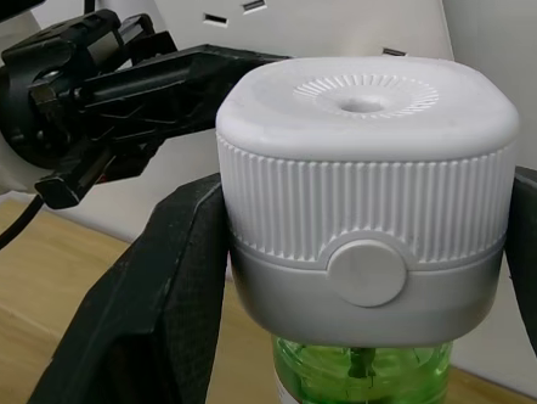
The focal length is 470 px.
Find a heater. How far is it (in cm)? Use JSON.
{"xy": [366, 188], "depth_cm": 7.5}
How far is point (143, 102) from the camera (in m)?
0.169
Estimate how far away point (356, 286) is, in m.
0.079
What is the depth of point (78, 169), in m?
0.171
